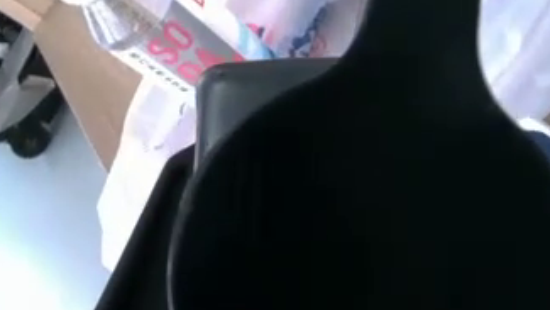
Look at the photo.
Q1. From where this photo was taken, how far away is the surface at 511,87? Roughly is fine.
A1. About 10 inches

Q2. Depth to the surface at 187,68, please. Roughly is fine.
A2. About 11 inches

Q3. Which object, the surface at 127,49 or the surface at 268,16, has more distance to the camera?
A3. The surface at 268,16

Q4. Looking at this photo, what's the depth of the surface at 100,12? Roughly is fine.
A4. About 10 inches

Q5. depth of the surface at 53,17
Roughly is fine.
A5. About 25 inches

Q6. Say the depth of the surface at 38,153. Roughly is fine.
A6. About 65 inches

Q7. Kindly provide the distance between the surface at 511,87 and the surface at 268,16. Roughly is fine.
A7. About 7 inches

